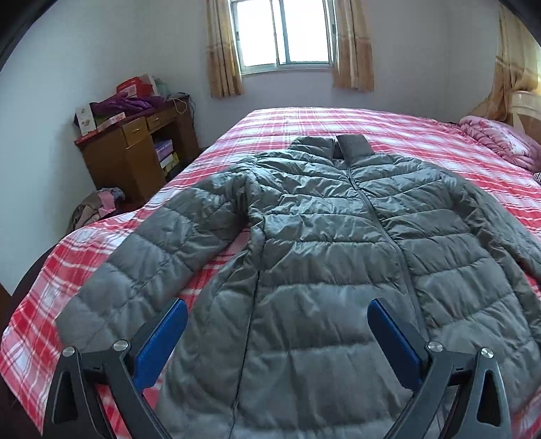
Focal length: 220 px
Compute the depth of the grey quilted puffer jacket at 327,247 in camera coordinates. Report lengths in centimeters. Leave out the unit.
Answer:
22.1
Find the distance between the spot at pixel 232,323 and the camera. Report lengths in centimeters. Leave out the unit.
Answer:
16.8
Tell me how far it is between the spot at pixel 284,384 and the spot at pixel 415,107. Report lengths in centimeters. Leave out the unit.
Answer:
243.2
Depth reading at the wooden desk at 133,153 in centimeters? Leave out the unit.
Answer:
128.0
